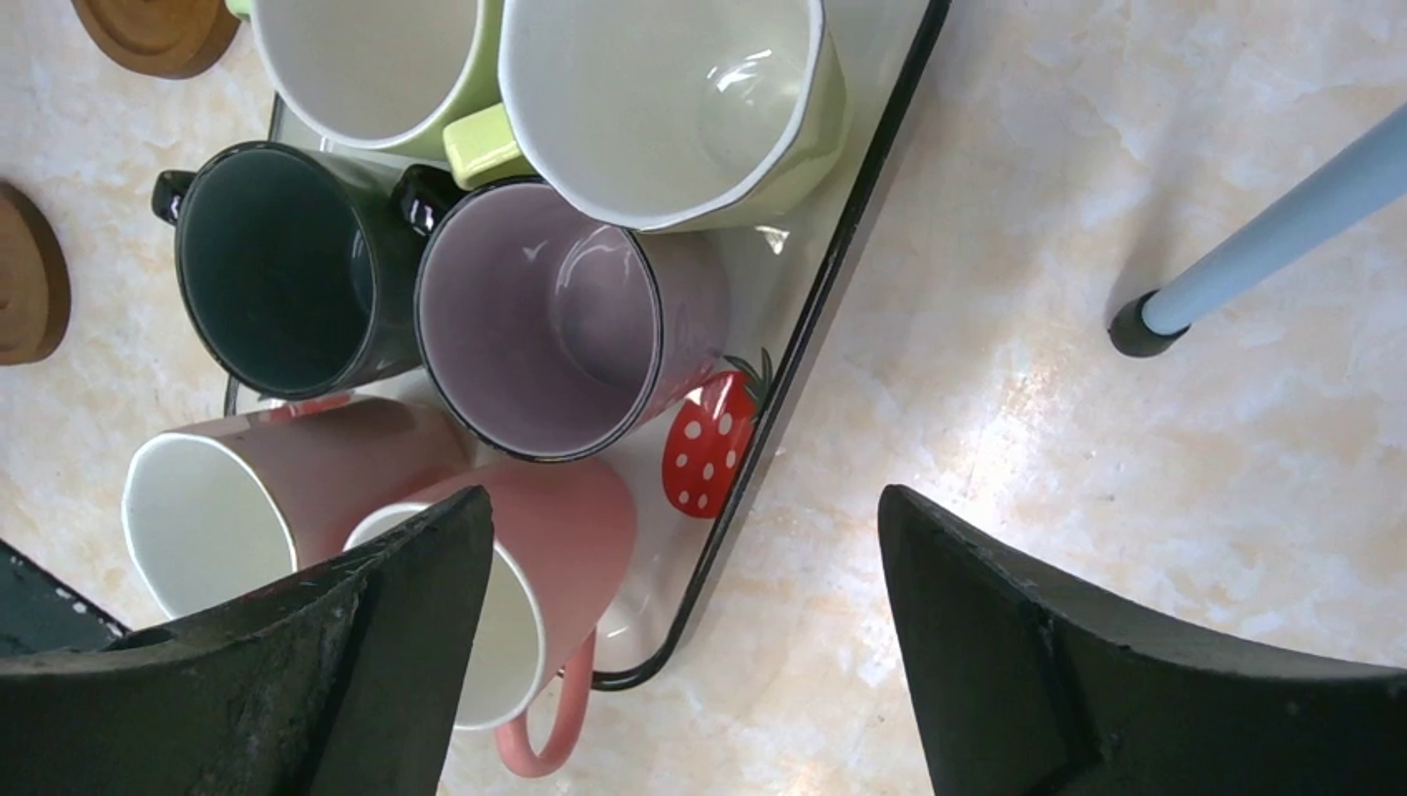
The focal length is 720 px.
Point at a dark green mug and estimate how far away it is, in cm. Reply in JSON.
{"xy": [272, 264], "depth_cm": 28.6}
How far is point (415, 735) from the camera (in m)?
0.11
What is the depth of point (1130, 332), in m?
0.24
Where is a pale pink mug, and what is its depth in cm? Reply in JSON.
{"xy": [216, 514], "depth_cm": 26.9}
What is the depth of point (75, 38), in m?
0.38
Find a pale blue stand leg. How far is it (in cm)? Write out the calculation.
Pixel: (1278, 231)
Edge pixels: (1254, 217), (1288, 264)
Size in pixels = sqrt((1288 - 1254)^2 + (264 - 217)^2) = 58 px
Actual size: about 1.3 cm
Distance = focal length * actual size / size in pixels = 720 * 1.3 / 58 = 16.1 cm
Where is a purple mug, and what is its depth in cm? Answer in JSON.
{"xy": [548, 325], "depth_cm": 29.8}
